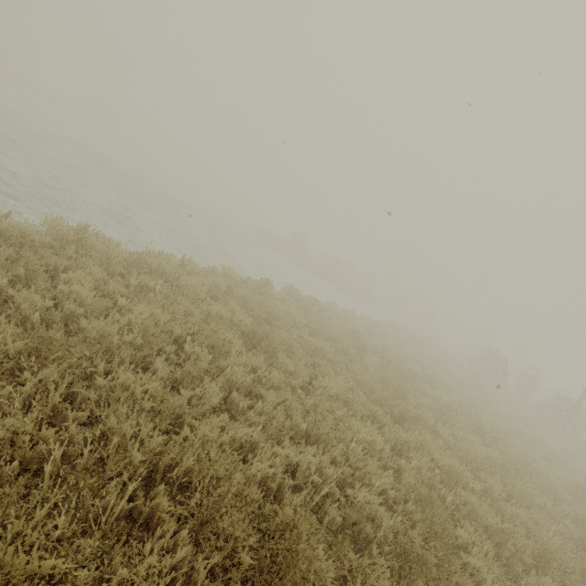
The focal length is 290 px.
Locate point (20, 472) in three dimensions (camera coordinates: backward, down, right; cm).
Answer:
(-239, 147, -222)

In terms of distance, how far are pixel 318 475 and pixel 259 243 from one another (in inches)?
971

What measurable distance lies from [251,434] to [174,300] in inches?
133

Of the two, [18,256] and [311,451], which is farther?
[18,256]

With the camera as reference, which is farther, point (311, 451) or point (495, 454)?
point (495, 454)

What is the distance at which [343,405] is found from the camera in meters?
6.18

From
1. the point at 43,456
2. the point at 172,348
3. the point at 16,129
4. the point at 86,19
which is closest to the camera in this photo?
the point at 43,456

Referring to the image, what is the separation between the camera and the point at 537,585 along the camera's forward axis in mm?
4219

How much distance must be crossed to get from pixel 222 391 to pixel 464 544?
4.24 metres

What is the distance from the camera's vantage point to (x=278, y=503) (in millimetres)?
3404

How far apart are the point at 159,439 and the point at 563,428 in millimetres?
25620

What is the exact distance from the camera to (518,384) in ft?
80.4

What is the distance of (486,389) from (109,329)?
23.2 metres

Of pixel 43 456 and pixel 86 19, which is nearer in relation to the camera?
pixel 43 456

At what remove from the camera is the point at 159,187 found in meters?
23.5

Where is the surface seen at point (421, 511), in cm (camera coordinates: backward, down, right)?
(-427, 318, 187)

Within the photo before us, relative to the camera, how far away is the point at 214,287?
27.4 feet

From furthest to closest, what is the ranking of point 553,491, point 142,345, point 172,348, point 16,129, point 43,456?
point 16,129
point 553,491
point 172,348
point 142,345
point 43,456

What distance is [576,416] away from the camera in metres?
20.0

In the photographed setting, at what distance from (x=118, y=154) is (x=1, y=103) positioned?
11.7 metres

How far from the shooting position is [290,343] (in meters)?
7.00
